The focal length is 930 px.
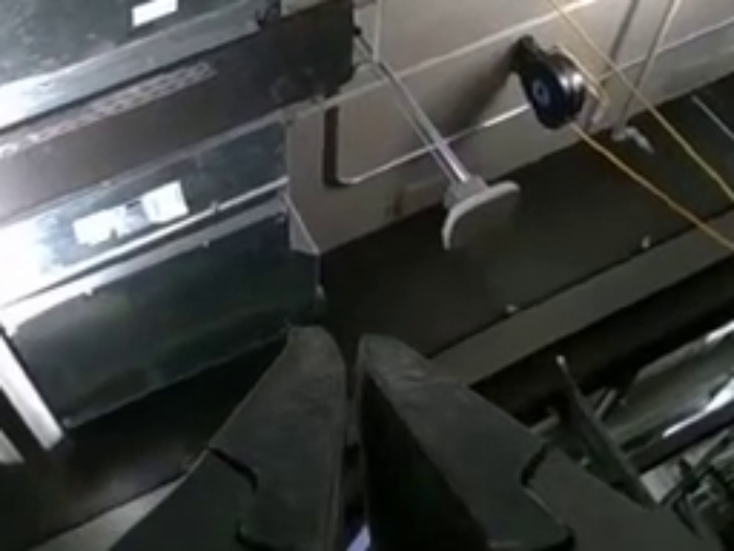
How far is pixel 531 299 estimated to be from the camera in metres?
4.513

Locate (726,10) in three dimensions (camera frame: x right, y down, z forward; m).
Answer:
(1.641, -1.225, 4.364)

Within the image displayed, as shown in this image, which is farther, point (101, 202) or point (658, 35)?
point (658, 35)

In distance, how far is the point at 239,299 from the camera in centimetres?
364.7

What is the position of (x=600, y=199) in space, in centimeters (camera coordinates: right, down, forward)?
(114.0, -38.3, 471.7)

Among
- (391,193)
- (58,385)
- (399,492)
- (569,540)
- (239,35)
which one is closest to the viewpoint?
(569,540)

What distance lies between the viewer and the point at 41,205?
8.516ft

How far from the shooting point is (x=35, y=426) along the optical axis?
276.0 centimetres

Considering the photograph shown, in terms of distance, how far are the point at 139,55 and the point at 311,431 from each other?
2.276 meters

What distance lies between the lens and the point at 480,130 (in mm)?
4225

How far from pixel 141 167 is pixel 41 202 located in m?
0.307

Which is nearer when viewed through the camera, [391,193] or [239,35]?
[239,35]

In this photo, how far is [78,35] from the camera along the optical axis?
6.715 feet

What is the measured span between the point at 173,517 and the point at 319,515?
0.010 m

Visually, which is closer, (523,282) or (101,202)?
(101,202)

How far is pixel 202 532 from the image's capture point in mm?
63

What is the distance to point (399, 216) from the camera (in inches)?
185.09

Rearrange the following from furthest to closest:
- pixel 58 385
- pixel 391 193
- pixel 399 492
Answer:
pixel 391 193, pixel 58 385, pixel 399 492

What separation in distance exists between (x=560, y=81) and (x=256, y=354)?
171.2 centimetres

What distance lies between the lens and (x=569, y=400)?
14.594 ft

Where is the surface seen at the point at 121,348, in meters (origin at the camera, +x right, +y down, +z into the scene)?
(-0.948, 0.280, 3.525)

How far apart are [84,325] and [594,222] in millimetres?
2567

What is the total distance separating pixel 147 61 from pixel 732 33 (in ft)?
10.898
